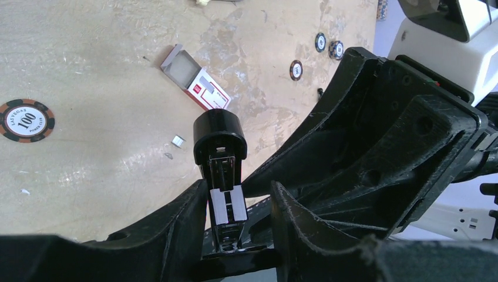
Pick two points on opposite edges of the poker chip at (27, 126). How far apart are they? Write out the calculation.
True size ~ 4.0 cm
Opposite edges: (27, 98), (27, 142)
Apparent size = 142 - 98 = 44 px
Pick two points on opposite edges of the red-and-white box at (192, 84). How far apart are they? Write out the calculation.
True size ~ 4.0 cm
Opposite edges: (185, 92), (206, 71)
Apparent size = sqrt((206 - 185)**2 + (92 - 71)**2) = 30 px
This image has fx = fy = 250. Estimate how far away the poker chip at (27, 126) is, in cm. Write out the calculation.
Distance from the camera = focal length * true size / apparent size = 250 * 4.0 / 44 = 22.7 cm
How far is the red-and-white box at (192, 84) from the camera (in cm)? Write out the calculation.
Distance from the camera = focal length * true size / apparent size = 250 * 4.0 / 30 = 33.3 cm
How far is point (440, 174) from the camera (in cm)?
11.8
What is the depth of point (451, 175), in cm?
12.4
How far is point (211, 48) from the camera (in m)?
0.35
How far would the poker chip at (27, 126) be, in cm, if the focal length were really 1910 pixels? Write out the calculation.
Distance from the camera = focal length * true size / apparent size = 1910 * 4.0 / 44 = 173.6 cm
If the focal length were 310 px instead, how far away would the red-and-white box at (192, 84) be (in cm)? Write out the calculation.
Distance from the camera = focal length * true size / apparent size = 310 * 4.0 / 30 = 41.3 cm
